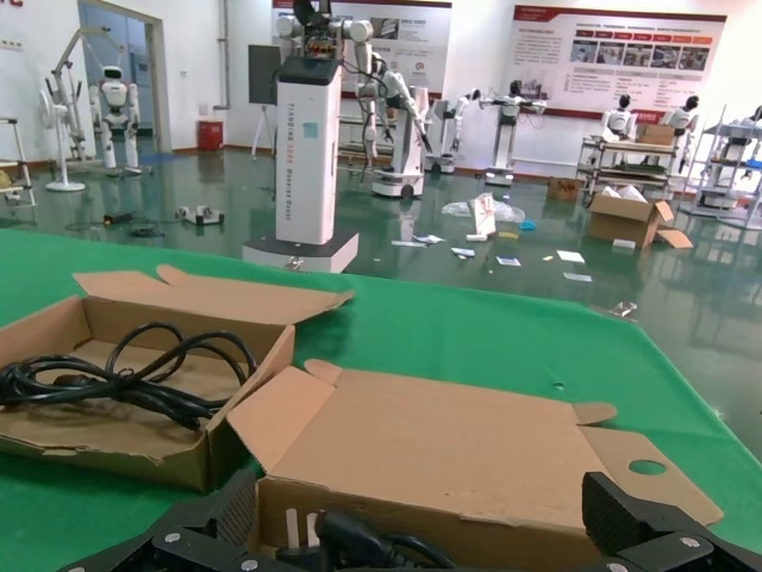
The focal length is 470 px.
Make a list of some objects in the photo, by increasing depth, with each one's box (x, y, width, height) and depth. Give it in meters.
open brown cardboard box: [229, 361, 493, 210]; 0.315 m
open brown cardboard box: [0, 266, 352, 224]; 0.382 m
coiled black cable: [0, 322, 257, 108]; 0.394 m
white robot: [243, 0, 133, 272]; 2.443 m
open brown cardboard box: [589, 193, 104, 55]; 4.506 m
white standing fan: [38, 91, 48, 101]; 4.688 m
clear plastic bag: [442, 201, 84, 22]; 4.992 m
white robot: [89, 66, 53, 110]; 5.312 m
white robot: [371, 54, 60, 144]; 5.474 m
white robot: [660, 95, 39, 81]; 5.906 m
red and white poster: [508, 5, 218, 118]; 6.065 m
white robot: [601, 94, 36, 47]; 6.100 m
red and white poster: [271, 0, 180, 94]; 6.239 m
white robot: [480, 80, 66, 106]; 6.606 m
white robot: [425, 89, 56, 85]; 6.644 m
red box: [198, 120, 26, 31]; 6.739 m

